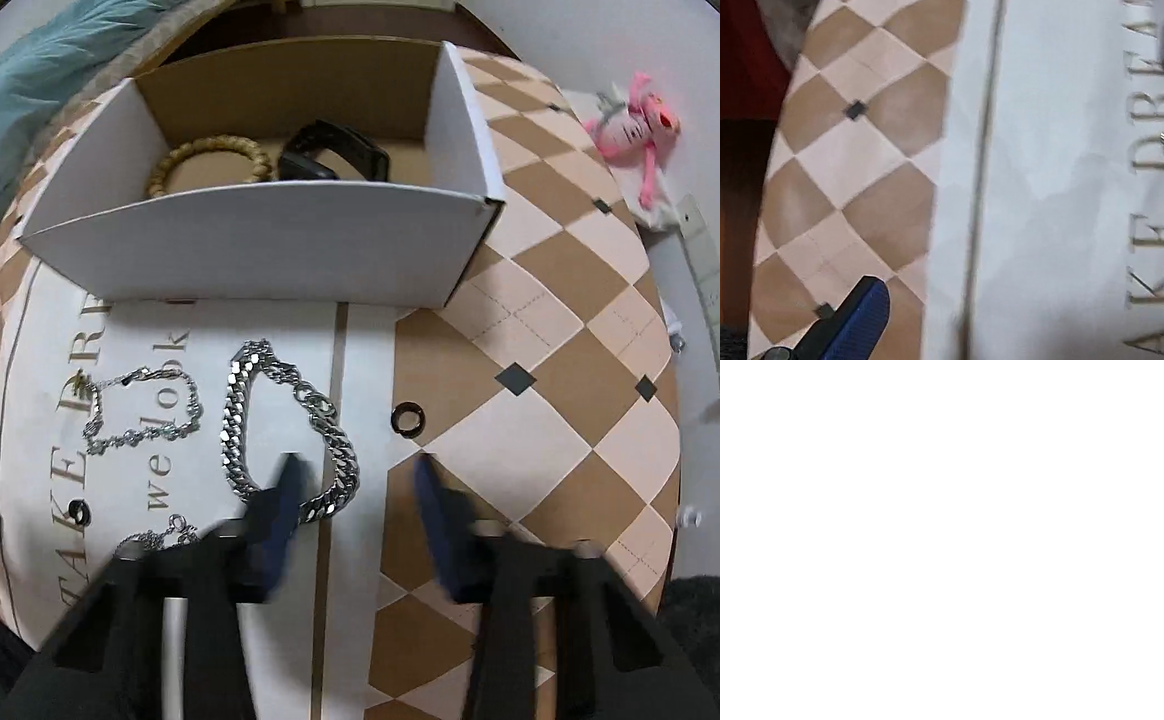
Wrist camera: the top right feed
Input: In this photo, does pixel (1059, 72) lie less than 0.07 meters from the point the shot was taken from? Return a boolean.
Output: false
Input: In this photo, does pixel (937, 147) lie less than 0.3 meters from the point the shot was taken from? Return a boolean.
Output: true
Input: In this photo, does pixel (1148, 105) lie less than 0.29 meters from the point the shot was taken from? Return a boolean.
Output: true
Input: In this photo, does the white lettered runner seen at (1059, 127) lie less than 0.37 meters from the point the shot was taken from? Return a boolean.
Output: true
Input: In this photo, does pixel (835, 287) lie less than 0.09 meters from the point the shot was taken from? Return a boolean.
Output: false
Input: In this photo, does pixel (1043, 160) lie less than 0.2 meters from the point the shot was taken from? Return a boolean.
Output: true
